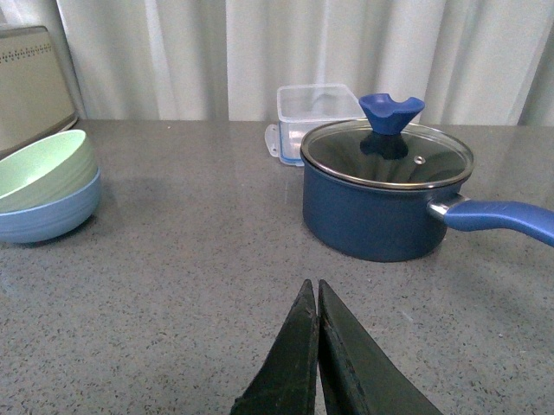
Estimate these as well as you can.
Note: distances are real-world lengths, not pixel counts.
What's the spatial distance between point x=103, y=129 and point x=399, y=73? Roughly is fine. Answer in a sentence.
Answer: The direct distance between point x=103, y=129 and point x=399, y=73 works out to 587 millimeters.
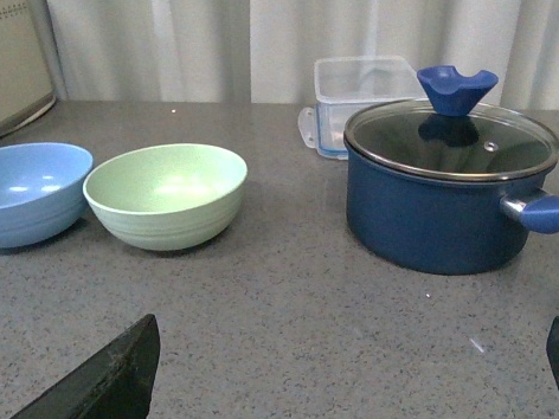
What's the spatial distance between point x=225, y=413 and point x=5, y=346? Roughly is fine. Answer in a sentence.
Answer: The direct distance between point x=225, y=413 and point x=5, y=346 works out to 159 millimeters.
